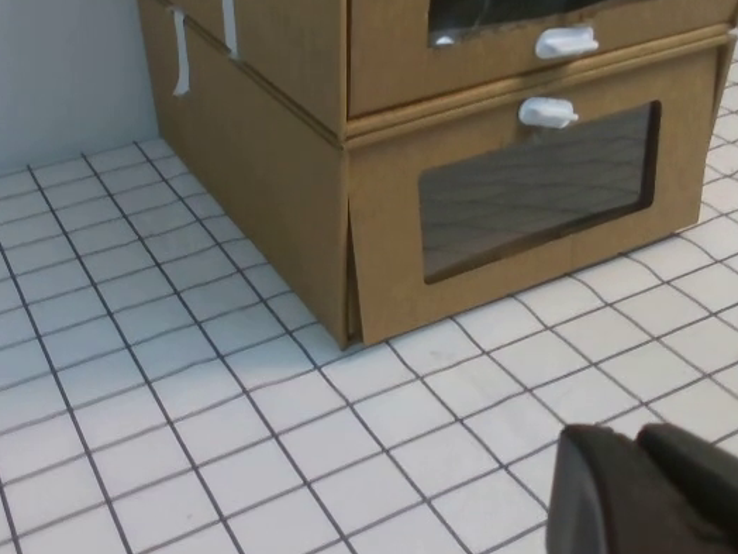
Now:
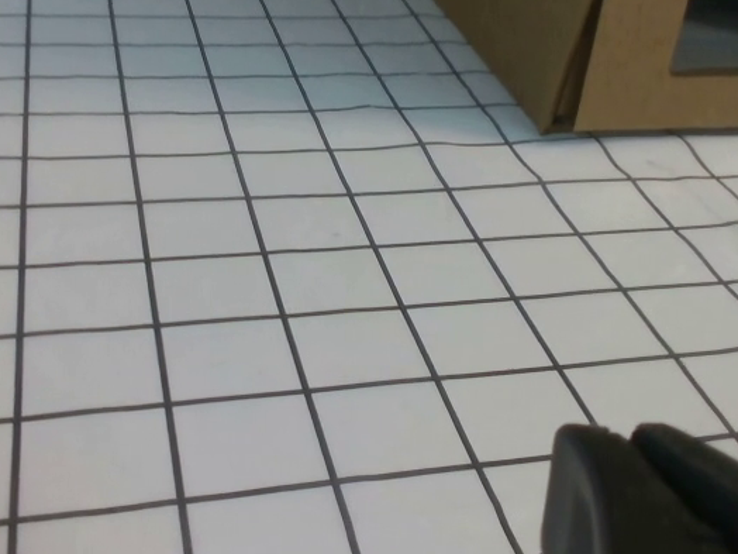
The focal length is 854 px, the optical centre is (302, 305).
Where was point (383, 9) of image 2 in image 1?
[191, 244]
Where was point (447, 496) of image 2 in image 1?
out of view
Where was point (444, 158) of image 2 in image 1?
[267, 401]
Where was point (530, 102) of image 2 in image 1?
[327, 321]
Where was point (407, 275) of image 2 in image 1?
[255, 542]
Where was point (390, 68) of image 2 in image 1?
[207, 312]
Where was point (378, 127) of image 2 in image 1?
[207, 383]
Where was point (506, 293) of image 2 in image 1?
[336, 535]
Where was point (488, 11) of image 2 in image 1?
[275, 243]
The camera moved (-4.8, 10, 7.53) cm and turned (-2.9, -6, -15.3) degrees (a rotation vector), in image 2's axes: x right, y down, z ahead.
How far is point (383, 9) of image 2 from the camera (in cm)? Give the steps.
Same point in image 1: (191, 244)
Lens distortion: small
Without the rotation = (191, 244) rotated by (2.9, 6, 15.3) degrees = (305, 186)
Parallax in y = 186 - 9 = 177 px
Pixels from centre = 186 - 305 = -119 px
Depth = (focal length * move down - pixels from centre * move ahead) / parallax = (854 * 10 - (-119) * 7.53) / 177 = (8540 - (-896.07)) / 177 = 9436.07 / 177 = 53.3 cm
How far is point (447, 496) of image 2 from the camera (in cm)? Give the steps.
Same point in image 1: out of view, so can't triangulate
Depth ≈ 26.0 cm
